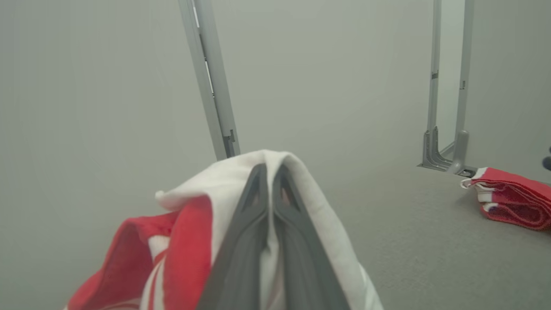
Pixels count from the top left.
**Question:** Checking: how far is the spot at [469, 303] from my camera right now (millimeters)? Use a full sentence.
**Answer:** From where the picture was taken, the spot at [469, 303] is about 283 mm away.

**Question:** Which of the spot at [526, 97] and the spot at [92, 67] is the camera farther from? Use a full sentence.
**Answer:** Of the spot at [526, 97] and the spot at [92, 67], the more distant from the viewpoint is the spot at [526, 97].

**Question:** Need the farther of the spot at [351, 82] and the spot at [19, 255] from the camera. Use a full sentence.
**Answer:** Of the pair the spot at [351, 82] and the spot at [19, 255], the one farther out is the spot at [351, 82].

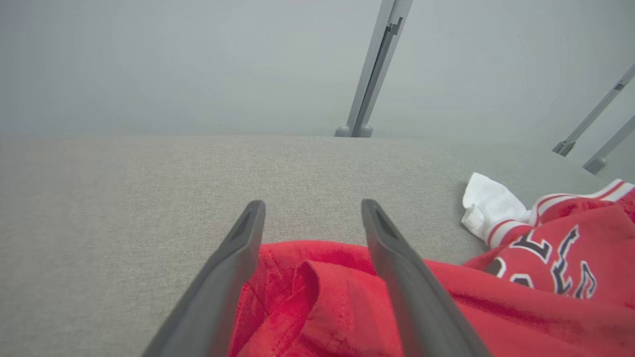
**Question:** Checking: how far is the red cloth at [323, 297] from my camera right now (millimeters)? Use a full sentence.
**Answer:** From where the picture was taken, the red cloth at [323, 297] is about 108 mm away.

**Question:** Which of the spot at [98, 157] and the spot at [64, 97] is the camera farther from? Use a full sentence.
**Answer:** Of the spot at [98, 157] and the spot at [64, 97], the more distant from the viewpoint is the spot at [64, 97].

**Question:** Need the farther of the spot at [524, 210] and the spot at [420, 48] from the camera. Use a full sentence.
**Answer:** Of the pair the spot at [524, 210] and the spot at [420, 48], the one farther out is the spot at [420, 48].

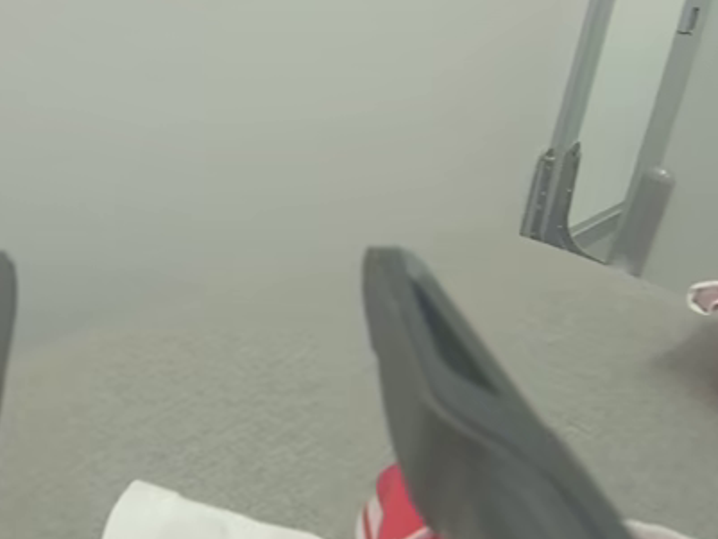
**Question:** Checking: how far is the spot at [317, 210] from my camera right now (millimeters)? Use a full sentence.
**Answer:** From where the picture was taken, the spot at [317, 210] is about 959 mm away.

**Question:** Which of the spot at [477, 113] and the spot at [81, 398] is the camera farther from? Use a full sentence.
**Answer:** Of the spot at [477, 113] and the spot at [81, 398], the more distant from the viewpoint is the spot at [477, 113].

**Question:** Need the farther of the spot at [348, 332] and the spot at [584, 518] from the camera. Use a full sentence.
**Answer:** Of the pair the spot at [348, 332] and the spot at [584, 518], the one farther out is the spot at [348, 332].

